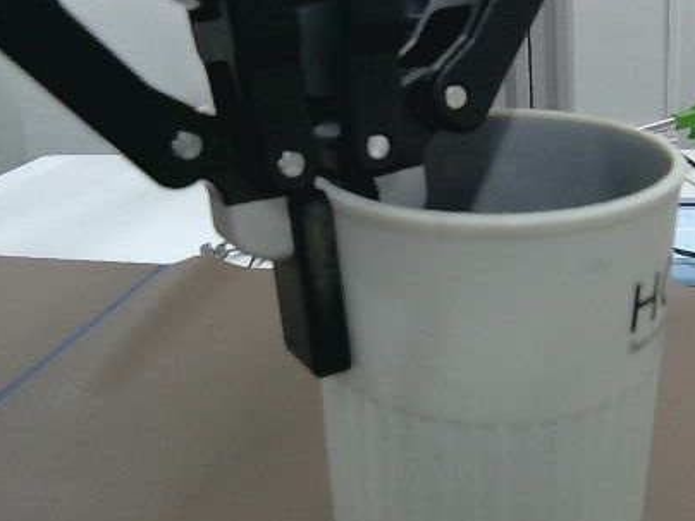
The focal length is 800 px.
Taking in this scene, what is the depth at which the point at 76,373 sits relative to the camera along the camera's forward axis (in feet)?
2.21

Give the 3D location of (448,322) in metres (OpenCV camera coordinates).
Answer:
(0.018, 0.011, 0.139)

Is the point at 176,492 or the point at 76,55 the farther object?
the point at 176,492

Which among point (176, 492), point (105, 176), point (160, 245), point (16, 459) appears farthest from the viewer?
point (105, 176)

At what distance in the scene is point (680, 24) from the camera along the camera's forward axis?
2.29 m

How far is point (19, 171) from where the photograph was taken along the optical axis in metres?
1.67

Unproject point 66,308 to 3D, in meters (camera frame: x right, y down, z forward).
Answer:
(-0.275, 0.046, 0.795)

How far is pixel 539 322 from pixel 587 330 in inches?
0.39

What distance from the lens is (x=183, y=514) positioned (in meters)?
0.50

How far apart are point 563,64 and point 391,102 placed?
0.50 meters

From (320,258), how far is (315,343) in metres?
0.02

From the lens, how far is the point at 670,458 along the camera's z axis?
0.48 metres

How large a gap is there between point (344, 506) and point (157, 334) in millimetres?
566

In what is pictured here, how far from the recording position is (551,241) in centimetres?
13.2

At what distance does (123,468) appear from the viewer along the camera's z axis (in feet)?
1.81

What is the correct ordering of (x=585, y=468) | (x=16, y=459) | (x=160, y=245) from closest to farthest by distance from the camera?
(x=585, y=468) < (x=16, y=459) < (x=160, y=245)

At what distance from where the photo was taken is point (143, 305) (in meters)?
0.78

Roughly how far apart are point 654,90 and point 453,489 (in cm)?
248.9

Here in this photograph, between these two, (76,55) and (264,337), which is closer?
(76,55)

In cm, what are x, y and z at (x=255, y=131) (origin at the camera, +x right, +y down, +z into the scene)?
(-1.6, -2.3, 13.8)

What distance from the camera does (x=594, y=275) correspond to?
5.39 inches

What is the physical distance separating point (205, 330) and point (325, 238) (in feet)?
1.91

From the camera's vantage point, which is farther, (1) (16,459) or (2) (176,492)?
(1) (16,459)
